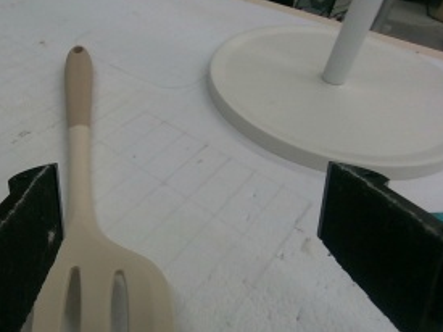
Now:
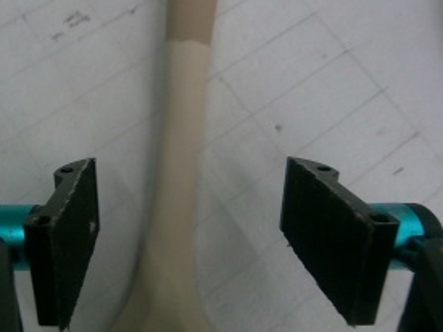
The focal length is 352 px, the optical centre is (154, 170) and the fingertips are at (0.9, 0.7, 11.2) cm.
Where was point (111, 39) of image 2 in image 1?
[42, 138]
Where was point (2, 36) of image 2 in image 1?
out of view
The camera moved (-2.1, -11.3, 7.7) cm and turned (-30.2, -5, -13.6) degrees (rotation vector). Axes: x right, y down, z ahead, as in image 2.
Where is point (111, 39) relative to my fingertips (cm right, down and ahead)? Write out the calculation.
Same point in image 1: (42, 138)
Lens distortion: small
With the camera's turn undone = (42, 138) rotated by (30.2, 5, 13.6) degrees = (91, -105)
Parallax in y = -105 − 39 = -144 px
Pixels from centre = -105 − 170 = -275 px
Depth = (focal length × move down − pixels from centre × move ahead) ÷ parallax = (352 × (-11.3) − (-275) × 7.7) ÷ (-144) = (-3977.6 − (-2117.5)) ÷ (-144) = -1860.1 ÷ (-144) = 12.9 cm
Right of the camera = (x − centre x) × depth ÷ focal length = (111 − 154) × 12.9 ÷ 352 = -1.6 cm
Down from the camera = (y − centre y) × depth ÷ focal length = (39 − 170) × 12.9 ÷ 352 = -4.8 cm
Offset = (right, down, depth) − fingertips = (-1.6, -4.8, 12.9) − (0.9, 0.7, 11.2) = (-2.5, -5.5, 1.7) cm
Between the fingers? no
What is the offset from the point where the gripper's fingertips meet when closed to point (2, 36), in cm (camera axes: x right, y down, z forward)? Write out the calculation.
Same point in image 1: out of view, so can't triangulate
Estimated depth ≈ 12.6 cm
Right of the camera = (x − centre x) × depth ÷ focal length = (2 − 154) × 12.6 ÷ 352 = -5.4 cm
Down from the camera = (y − centre y) × depth ÷ focal length = (36 − 170) × 12.6 ÷ 352 = -4.8 cm
Offset = (right, down, depth) − fingertips = (-5.4, -4.8, 12.6) − (0.9, 0.7, 11.2) = (-6.3, -5.5, 1.4) cm
Between the fingers? no
